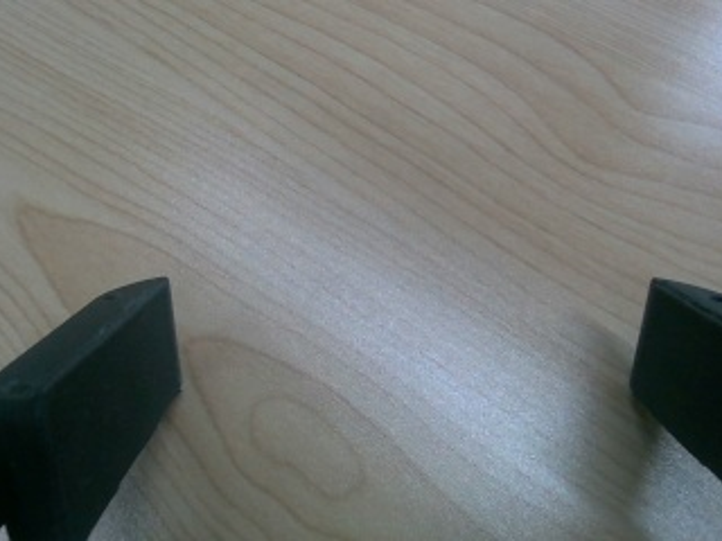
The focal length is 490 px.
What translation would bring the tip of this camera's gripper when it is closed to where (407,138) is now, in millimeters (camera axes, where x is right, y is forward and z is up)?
(3, 15, 41)

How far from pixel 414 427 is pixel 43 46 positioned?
0.151 metres

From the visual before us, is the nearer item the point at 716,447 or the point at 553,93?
the point at 716,447

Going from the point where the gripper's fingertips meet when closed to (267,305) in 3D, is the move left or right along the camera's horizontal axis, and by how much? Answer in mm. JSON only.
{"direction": "left", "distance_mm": 29}

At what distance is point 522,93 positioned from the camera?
13.5cm

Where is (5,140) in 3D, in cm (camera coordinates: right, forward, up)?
(-9.3, 12.8, 3.4)

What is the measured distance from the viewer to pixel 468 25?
0.482 feet

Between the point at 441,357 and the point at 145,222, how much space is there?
75 millimetres

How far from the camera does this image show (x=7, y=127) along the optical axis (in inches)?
5.11

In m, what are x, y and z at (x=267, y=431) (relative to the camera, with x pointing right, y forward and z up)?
(-0.018, 0.095, -0.031)

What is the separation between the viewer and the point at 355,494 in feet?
0.294

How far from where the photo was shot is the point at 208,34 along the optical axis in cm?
14.6

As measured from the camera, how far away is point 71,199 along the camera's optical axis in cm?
11.9

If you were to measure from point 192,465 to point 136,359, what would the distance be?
0.101 ft

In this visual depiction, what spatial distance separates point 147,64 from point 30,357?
10.8 cm

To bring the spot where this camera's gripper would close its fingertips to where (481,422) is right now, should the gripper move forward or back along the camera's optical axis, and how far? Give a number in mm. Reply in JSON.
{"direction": "back", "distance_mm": 17}

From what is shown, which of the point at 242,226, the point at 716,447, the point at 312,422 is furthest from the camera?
the point at 242,226

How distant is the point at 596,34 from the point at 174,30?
0.127m

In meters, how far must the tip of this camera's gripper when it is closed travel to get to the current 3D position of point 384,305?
0.007

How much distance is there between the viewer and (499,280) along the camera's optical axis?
10.9 cm

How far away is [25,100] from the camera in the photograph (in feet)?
0.441

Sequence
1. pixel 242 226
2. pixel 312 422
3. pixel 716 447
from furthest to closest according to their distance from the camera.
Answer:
pixel 242 226 > pixel 312 422 > pixel 716 447

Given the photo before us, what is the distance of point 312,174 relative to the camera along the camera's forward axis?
0.401 ft

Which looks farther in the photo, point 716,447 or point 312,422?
point 312,422

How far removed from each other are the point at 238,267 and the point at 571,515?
8.3 centimetres

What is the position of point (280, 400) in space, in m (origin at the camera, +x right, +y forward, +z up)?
(-0.016, 0.097, -0.026)
